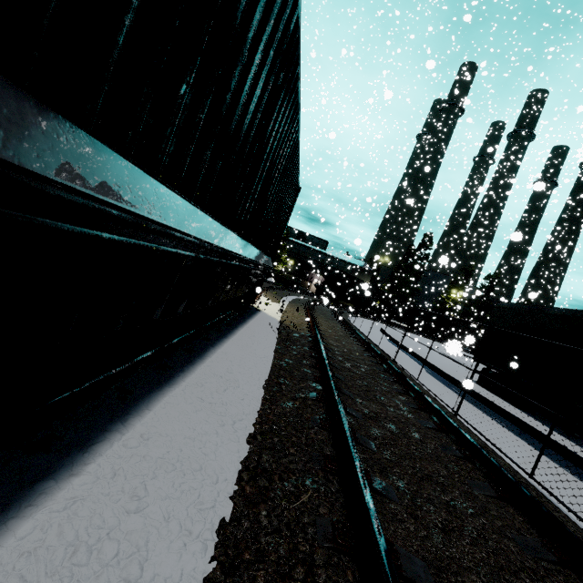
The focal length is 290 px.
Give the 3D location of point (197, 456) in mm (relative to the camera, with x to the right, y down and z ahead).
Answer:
(-688, 1206, 2127)

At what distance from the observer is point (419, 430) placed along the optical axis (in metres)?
4.36

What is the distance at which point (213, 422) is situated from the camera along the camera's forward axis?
2.63 m

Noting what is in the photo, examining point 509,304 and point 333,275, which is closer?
point 509,304

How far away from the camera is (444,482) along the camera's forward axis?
3123mm

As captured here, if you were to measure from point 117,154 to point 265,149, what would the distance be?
2.82m

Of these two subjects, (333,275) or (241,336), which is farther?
(333,275)

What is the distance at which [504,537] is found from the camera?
255cm

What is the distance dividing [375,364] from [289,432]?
221 inches

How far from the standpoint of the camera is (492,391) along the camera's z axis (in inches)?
448

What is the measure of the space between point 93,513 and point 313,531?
1.26 meters

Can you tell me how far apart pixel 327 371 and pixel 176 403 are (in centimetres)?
276

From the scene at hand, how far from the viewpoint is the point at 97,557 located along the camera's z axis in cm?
129

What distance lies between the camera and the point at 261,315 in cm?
873

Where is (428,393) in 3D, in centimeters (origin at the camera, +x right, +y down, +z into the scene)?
(356, 264, 756)

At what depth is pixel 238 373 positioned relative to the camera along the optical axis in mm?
3863

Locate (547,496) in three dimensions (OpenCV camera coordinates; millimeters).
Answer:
(3625, 2904, 4121)

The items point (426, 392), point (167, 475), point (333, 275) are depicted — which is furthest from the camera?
point (333, 275)

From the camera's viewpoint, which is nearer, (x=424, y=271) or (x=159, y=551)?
(x=159, y=551)

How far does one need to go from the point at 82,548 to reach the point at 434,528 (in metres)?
2.43

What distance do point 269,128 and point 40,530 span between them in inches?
153

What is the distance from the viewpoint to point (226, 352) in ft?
14.1

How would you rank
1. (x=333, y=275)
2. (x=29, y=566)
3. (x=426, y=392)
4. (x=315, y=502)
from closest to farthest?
(x=29, y=566) < (x=315, y=502) < (x=426, y=392) < (x=333, y=275)
